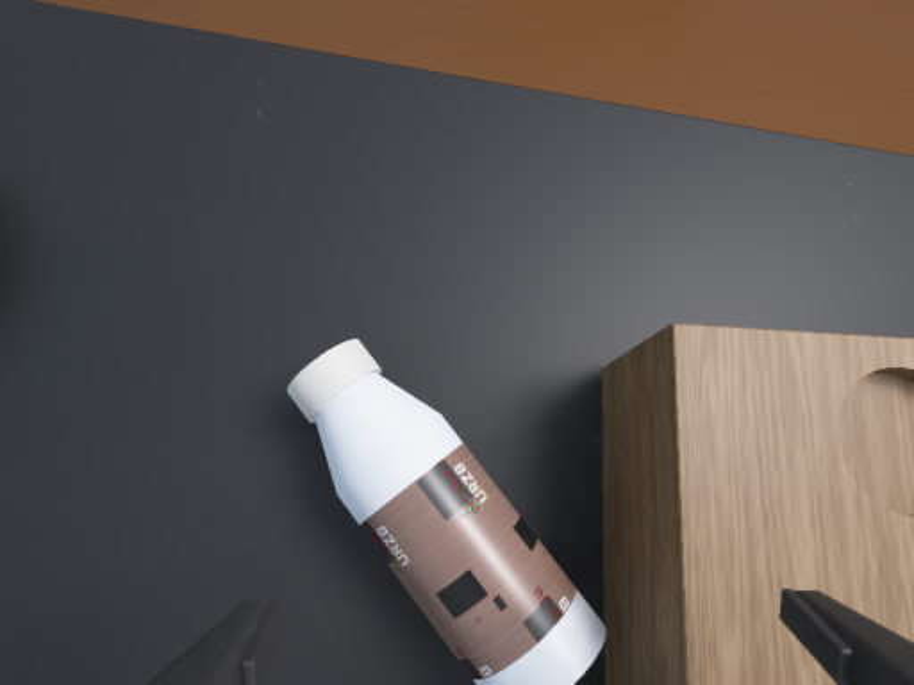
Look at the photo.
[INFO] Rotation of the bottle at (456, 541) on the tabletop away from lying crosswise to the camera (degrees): 52°
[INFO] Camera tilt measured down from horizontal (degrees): 76°
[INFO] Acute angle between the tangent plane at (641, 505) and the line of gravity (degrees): 0°
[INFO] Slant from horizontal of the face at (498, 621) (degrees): 12°
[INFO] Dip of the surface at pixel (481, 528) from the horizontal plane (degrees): 21°
